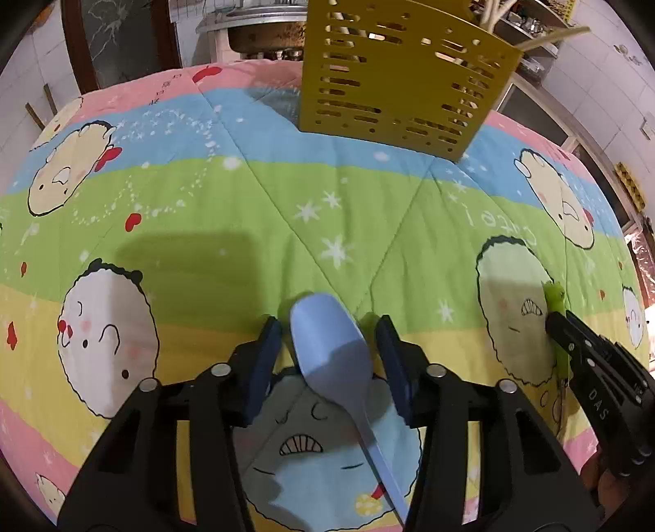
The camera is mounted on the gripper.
farther object (the spot at pixel (x=332, y=400) | the spot at pixel (x=233, y=185)): spot at pixel (x=233, y=185)
farthest of the spot at pixel (x=283, y=428) and the spot at pixel (x=499, y=327): spot at pixel (x=499, y=327)
lens-to-spot at pixel (x=266, y=239) distance (mm): 140
sensor-to-spot at pixel (x=346, y=46) distance (mm): 123
the spot at pixel (x=495, y=382) depth estimate (mm): 115
spatial distance the spot at pixel (x=346, y=46) to the spot at pixel (x=266, y=239) (mm): 139
the spot at pixel (x=495, y=382) ↔ the spot at pixel (x=283, y=428) distance (mm): 124
